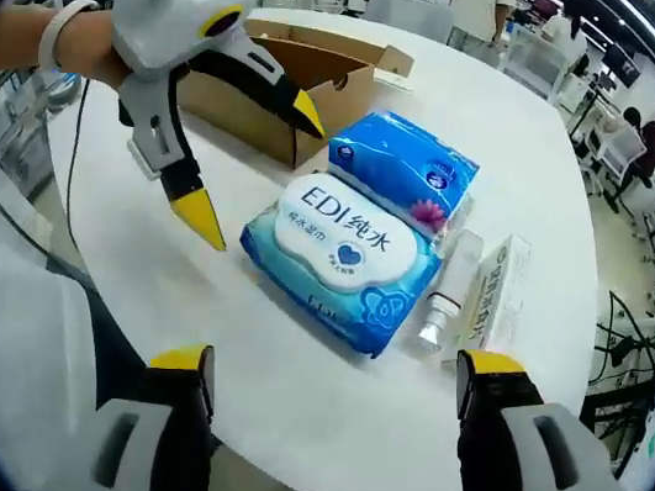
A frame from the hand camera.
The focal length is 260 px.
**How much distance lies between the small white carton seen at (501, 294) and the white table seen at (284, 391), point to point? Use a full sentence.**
The direct distance between the small white carton seen at (501, 294) and the white table seen at (284, 391) works out to 18.2 cm.

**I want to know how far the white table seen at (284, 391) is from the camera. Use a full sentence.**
The distance between the lens and the white table seen at (284, 391) is 17.9 cm.

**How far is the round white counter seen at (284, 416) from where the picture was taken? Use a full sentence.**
Looking through the camera, the round white counter seen at (284, 416) is about 16.9 cm away.

